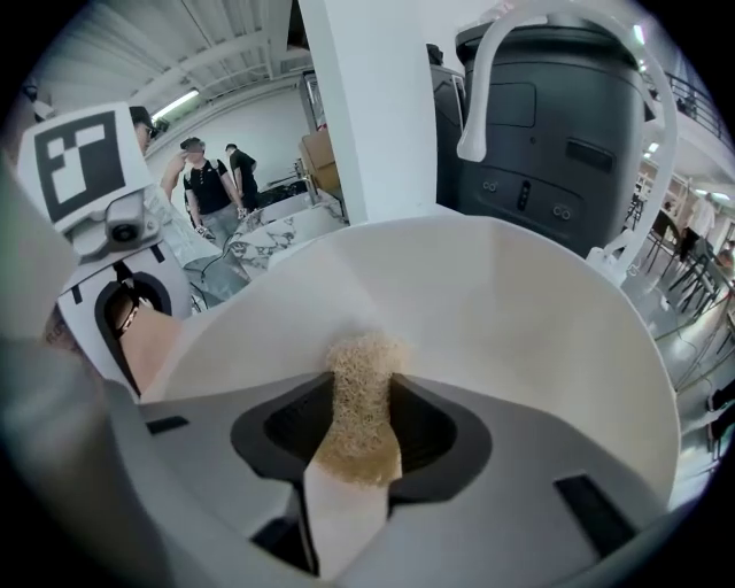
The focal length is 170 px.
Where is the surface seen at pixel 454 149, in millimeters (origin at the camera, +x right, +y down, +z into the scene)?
(312, -494, 473)

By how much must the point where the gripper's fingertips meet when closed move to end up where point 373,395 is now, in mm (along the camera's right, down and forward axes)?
(12, 15, -6)

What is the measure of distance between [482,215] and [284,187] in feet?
4.575

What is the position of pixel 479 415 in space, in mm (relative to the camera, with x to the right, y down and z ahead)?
(46, 51, 53)

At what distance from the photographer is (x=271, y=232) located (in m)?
0.592

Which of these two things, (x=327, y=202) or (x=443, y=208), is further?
(x=327, y=202)

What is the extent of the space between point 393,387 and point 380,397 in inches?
0.43

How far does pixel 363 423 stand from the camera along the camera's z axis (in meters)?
0.102

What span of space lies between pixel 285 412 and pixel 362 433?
2.79 inches

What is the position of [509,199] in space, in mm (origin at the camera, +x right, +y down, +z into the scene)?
(430, -272, 396)

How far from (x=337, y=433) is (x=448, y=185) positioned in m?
0.773

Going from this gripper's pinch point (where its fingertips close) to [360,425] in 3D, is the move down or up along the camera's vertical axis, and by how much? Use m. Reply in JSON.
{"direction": "down", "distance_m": 0.042}

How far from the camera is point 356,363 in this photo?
10.7 centimetres

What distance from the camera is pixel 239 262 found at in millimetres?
601

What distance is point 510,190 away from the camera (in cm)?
37.8

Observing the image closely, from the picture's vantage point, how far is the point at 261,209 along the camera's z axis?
85.9cm

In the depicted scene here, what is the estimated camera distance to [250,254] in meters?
0.603

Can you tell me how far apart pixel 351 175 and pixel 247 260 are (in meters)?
0.512

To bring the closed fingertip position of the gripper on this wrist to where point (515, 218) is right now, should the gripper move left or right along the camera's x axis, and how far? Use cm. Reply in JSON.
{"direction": "right", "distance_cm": 45.9}

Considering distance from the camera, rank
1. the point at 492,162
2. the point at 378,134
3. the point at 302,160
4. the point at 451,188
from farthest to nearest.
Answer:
the point at 302,160 > the point at 451,188 > the point at 492,162 > the point at 378,134

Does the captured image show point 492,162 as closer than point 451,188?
Yes

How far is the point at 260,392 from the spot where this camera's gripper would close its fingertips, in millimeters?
58

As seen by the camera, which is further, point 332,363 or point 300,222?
point 300,222

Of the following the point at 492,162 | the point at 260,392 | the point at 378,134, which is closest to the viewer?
the point at 260,392

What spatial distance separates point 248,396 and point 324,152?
4.955ft

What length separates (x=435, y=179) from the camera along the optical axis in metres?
0.447

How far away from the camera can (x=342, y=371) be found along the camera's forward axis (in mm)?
107
